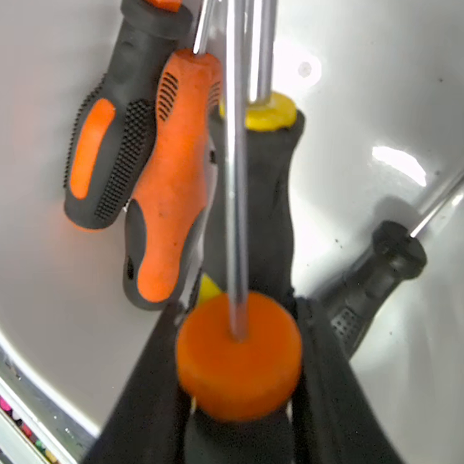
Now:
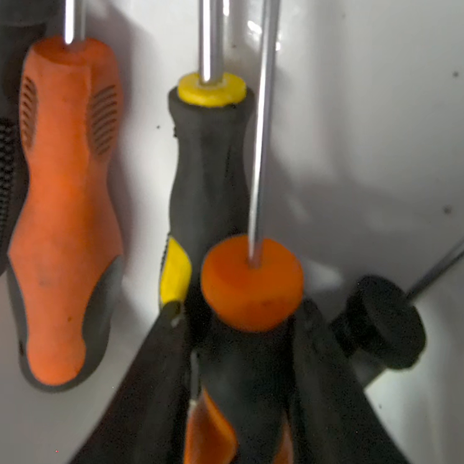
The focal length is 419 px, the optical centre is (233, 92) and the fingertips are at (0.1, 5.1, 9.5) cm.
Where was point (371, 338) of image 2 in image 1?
[391, 257]
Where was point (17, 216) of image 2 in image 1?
[141, 170]
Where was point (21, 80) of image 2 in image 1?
[161, 75]
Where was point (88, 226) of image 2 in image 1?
[193, 178]
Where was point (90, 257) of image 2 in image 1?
[191, 202]
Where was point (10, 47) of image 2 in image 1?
[160, 53]
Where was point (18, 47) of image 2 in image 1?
[164, 54]
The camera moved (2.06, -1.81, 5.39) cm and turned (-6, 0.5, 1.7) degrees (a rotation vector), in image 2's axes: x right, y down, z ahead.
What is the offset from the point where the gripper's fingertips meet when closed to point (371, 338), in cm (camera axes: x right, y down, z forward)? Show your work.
Match in image 1: (391, 257)
Lens distortion: small
With the camera's turn undone = (391, 257) rotated by (6, -0.5, -1.7) degrees = (386, 203)
Shift in y = 203 − 338 = -135 px
Pixels from centre = 203 − 92 = 111 px
Depth = (focal length × move down − pixels from centre × move ahead) / shift = (419 × (-1.81) − 111 × 5.39) / (-135) = (-758.39 − 598.29) / (-135) = -1356.68 / (-135) = 10.0 cm
Right of the camera ≈ 3.3 cm
Down from the camera ≈ 5.4 cm
Offset = (right, down, depth) − fingertips = (3.3, 5.4, 10.0) − (0.1, 5.1, 9.5) = (3.2, 0.3, 0.5) cm
Is that point where the fingertips would close? maybe
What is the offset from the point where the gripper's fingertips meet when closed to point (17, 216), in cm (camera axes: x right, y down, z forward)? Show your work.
Match in image 1: (141, 170)
Lens distortion: small
With the camera's turn undone = (141, 170) rotated by (6, -0.5, -1.7) degrees = (140, 128)
Shift in x = 140 − 17 = 123 px
Pixels from centre = 140 − 233 = -93 px
Depth = (focal length × move right − pixels from centre × move ahead) / shift = (419 × 2.06 − (-93) × 5.39) / 123 = (863.14 − (-501.27)) / 123 = 1364.41 / 123 = 11.1 cm
Right of the camera ≈ -5.7 cm
Down from the camera ≈ 3.1 cm
Offset = (right, down, depth) − fingertips = (-5.7, 3.1, 11.1) − (0.1, 5.1, 9.5) = (-5.8, -2.0, 1.6) cm
Is that point where the fingertips would close? no
